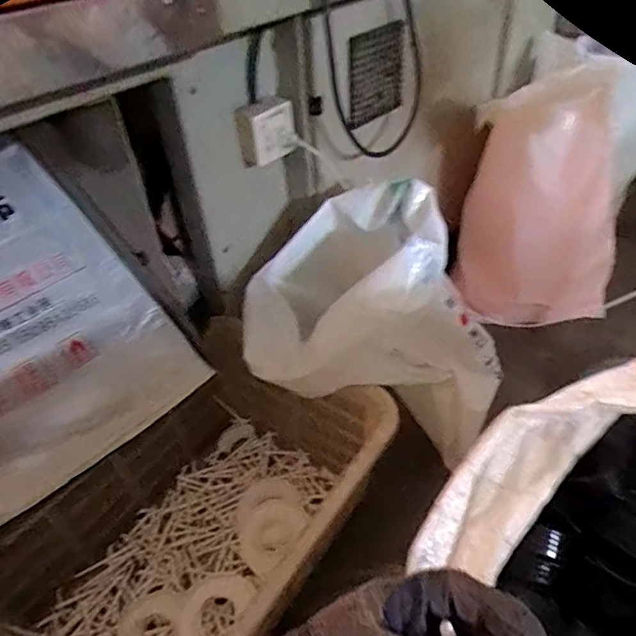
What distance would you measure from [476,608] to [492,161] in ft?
3.313

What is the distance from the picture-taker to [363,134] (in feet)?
2.981

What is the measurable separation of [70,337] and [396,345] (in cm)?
55.7

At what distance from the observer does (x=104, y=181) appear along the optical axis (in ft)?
3.058

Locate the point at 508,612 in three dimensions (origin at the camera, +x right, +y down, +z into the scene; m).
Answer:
(0.100, 0.155, 0.266)

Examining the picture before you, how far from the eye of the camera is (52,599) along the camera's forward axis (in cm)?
85.1

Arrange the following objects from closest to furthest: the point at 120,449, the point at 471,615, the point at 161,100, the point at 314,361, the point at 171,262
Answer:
the point at 471,615 < the point at 161,100 < the point at 314,361 < the point at 120,449 < the point at 171,262

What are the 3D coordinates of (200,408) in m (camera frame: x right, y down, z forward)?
(-0.228, 0.176, 0.984)

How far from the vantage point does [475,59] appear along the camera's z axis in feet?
3.798

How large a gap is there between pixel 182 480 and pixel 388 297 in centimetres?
58.4

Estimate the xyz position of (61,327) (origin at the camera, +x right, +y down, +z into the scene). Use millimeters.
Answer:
(-444, 16, 877)

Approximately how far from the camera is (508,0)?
3.645 feet

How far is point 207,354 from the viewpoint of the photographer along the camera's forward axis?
3.120ft

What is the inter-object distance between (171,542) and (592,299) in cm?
110.0

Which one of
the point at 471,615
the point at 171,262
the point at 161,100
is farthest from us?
the point at 171,262

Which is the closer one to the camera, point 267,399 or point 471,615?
point 471,615

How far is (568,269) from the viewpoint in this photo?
116.6 centimetres

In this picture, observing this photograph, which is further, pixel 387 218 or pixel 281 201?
pixel 281 201

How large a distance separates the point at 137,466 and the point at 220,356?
0.806 ft

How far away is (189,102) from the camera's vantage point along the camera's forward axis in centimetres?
70.8

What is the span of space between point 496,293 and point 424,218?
59.1 centimetres

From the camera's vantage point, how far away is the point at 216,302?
38.04 inches
